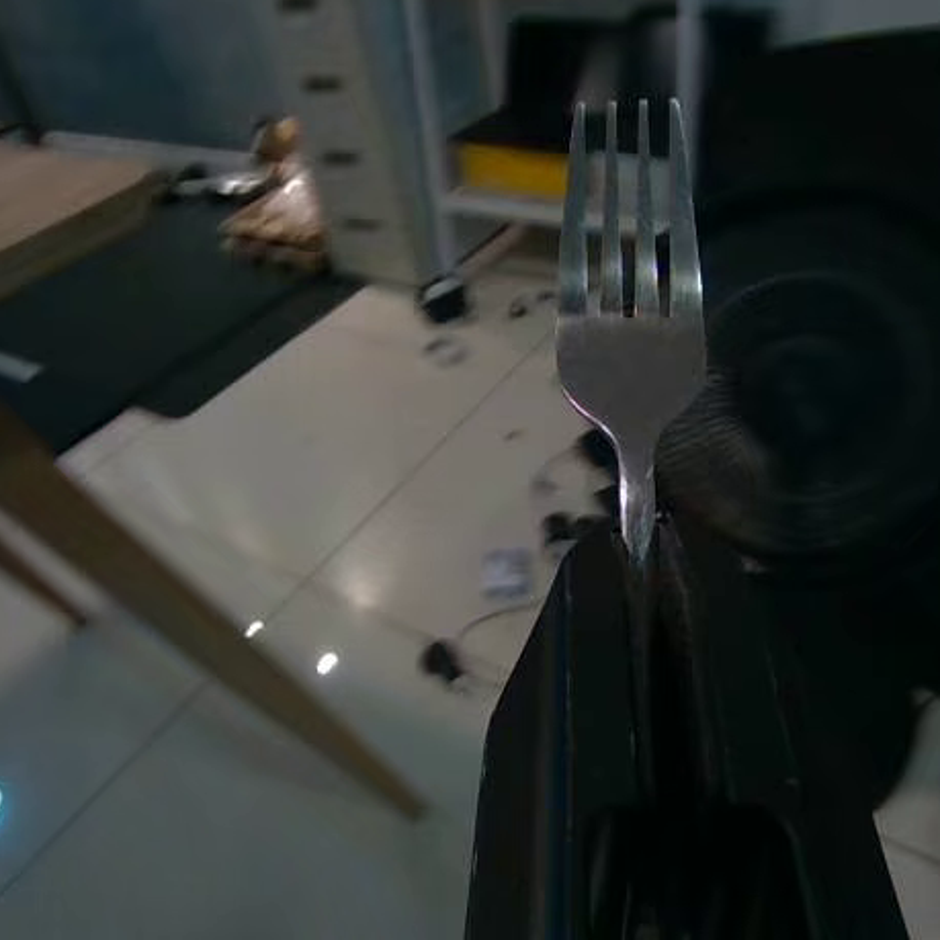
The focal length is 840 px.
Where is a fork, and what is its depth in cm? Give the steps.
Position in the image: (629, 347)
Opposite edges: (555, 344), (702, 335)
Apparent size = sqrt((702 - 555)**2 + (344 - 335)**2) = 147 px
Physical size ~ 2.3 cm
Depth = focal length * physical size / apparent size = 840 * 2.3 / 147 = 13.1 cm
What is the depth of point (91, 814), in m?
0.919
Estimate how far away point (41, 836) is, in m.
0.908
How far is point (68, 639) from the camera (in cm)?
110.7
